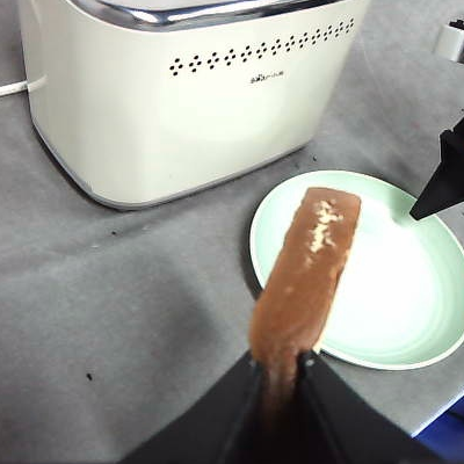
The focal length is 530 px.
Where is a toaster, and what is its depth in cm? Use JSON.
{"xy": [172, 84], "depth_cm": 33.2}
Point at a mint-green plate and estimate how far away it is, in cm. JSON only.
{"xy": [406, 296], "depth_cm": 45.5}
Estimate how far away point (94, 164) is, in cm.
38.4
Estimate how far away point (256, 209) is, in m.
0.472
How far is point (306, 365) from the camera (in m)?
0.116
